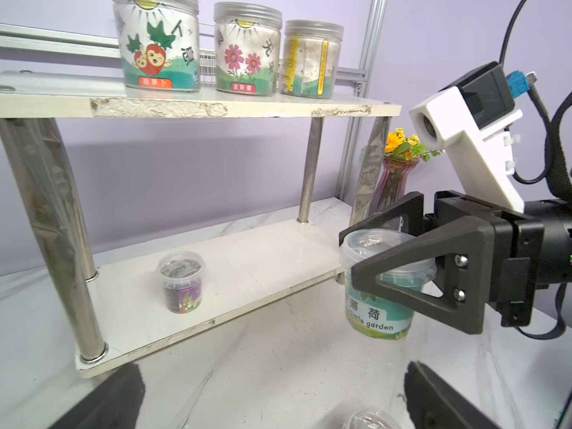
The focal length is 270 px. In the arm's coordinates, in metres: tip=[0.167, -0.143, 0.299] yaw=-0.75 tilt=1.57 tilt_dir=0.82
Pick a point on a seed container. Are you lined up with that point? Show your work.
Seed container: pixel (377, 318)
Spot straight below the gripper: below the picture
Error right in the picture ≈ 0.081 m
Error up in the picture ≈ 0.088 m
Picture right, in the arm's axes = (cos(yaw), sin(yaw)) = (cos(-0.75), sin(-0.75)) = (0.732, -0.682)
Picture up, in the arm's axes = (-sin(yaw), cos(yaw)) = (0.682, 0.732)
Move = error right × picture right + error up × picture up = 0.081 × (0.732, -0.682) + 0.088 × (0.682, 0.732) = (0.119, 0.009) m
Goal = tip + move = (0.167, -0.143) + (0.119, 0.009) = (0.286, -0.134) m
Distance to move = √(0.119² + 0.009²) = 0.119 m
Lined up (within 0.02 m)? 0.119 ≥ 0.02, so no
